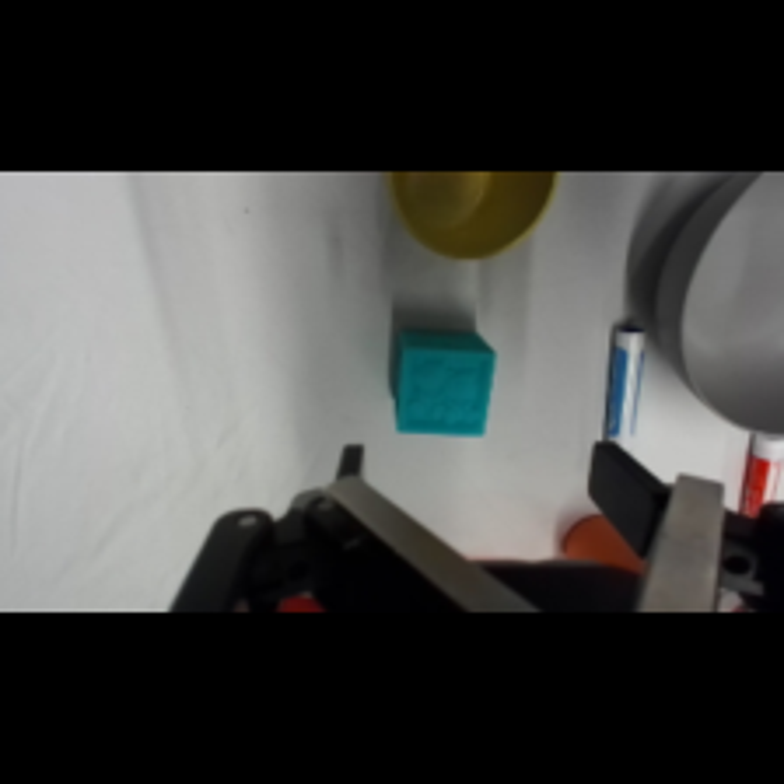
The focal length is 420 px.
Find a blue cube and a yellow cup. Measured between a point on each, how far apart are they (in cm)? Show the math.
Blue cube: pixel (442, 379), depth: about 25.8 cm
Yellow cup: pixel (467, 215), depth: about 26.8 cm
Offset across the image: about 10.6 cm
Depth offset = 26.8 - 25.8 = 1.0 cm
Distance = sqrt(offset across the image^2 + depth offset^2) = sqrt(10.6^2 + 1.0^2) = 10.6 cm
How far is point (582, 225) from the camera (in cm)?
27.5
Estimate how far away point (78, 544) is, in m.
0.344
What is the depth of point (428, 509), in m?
0.346
